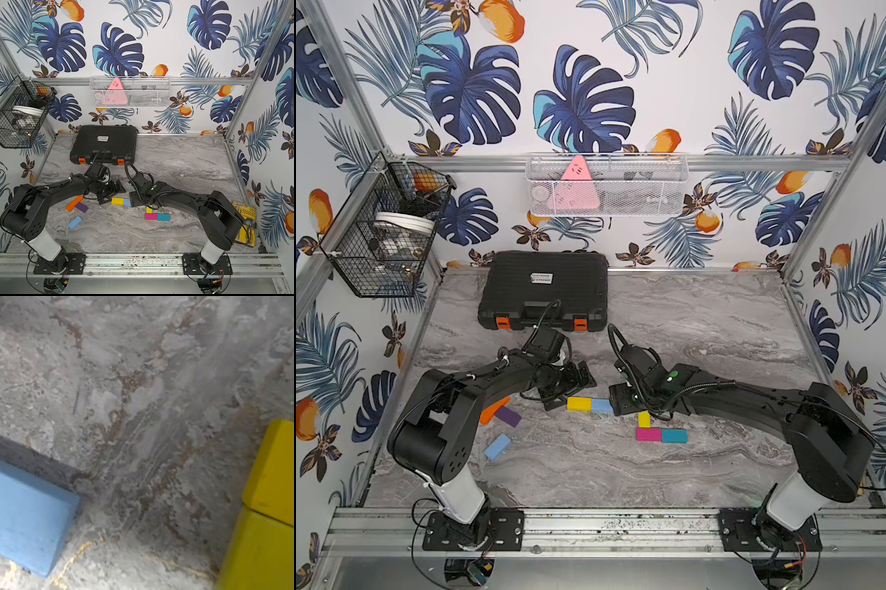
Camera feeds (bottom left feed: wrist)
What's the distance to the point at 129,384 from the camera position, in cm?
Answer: about 15 cm
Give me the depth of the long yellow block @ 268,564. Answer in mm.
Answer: about 137 mm
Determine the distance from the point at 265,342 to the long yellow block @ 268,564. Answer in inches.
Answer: about 3 in
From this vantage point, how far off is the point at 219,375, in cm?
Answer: about 15 cm
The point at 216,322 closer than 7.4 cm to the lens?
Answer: no
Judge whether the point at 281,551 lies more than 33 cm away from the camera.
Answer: no
